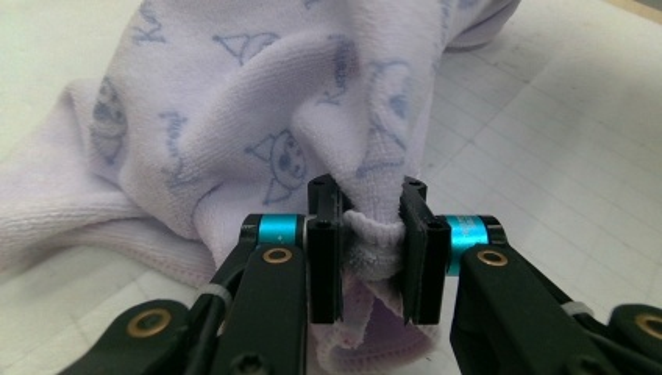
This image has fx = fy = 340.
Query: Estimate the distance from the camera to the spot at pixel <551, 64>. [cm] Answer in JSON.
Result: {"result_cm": 23.9}
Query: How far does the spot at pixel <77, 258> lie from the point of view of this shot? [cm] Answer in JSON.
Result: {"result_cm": 11.8}
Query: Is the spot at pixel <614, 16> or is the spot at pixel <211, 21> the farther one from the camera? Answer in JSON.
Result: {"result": "spot at pixel <614, 16>"}
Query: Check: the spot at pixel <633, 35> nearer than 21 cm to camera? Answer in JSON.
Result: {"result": false}
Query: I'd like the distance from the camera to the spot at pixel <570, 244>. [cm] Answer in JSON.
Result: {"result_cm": 14.9}
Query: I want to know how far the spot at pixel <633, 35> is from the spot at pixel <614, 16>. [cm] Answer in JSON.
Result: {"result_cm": 3.1}
